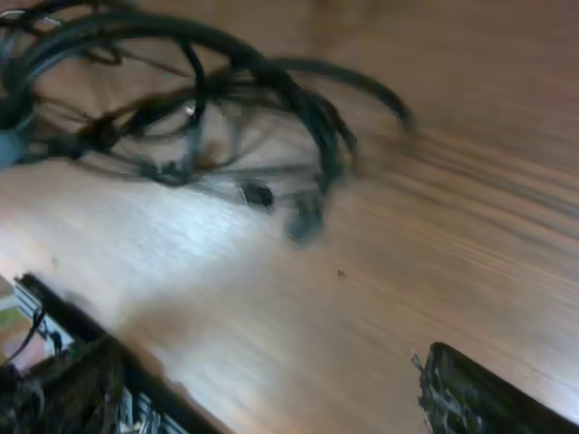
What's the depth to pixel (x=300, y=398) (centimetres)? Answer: 32.4 centimetres
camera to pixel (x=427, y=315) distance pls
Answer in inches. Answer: 9.5 inches
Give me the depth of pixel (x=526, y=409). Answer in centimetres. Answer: 6.4 centimetres
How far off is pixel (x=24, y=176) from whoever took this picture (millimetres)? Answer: 505 millimetres
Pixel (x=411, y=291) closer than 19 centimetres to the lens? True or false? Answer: false
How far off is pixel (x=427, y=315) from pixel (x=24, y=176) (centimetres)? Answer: 52.3 centimetres
